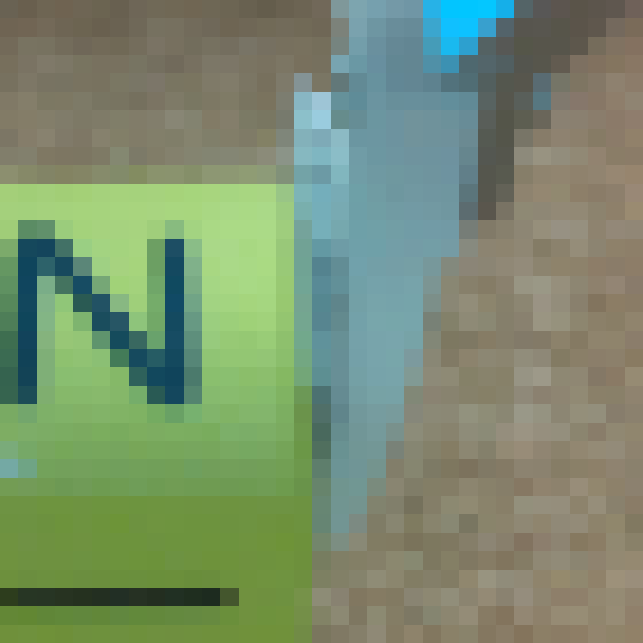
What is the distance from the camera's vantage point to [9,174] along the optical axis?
0.921ft

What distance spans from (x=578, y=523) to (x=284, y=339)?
0.080m

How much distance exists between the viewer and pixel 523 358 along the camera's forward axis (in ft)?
0.856

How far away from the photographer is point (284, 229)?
0.599ft

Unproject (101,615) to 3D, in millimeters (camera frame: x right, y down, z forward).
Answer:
(-21, 29, 186)

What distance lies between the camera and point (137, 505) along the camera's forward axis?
0.553 ft

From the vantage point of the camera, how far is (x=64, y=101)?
29.1cm

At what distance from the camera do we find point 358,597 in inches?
9.26

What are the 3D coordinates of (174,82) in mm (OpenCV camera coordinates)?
(-22, -36, 294)

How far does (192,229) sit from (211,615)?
1.48 inches

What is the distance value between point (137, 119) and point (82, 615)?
119mm

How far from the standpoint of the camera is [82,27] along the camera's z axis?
0.992 feet

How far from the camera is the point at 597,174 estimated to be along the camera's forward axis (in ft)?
0.933

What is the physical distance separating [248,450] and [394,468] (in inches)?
3.15

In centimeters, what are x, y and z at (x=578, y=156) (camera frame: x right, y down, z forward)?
(3.7, -2.4, 28.7)

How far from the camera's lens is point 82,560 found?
0.177 m
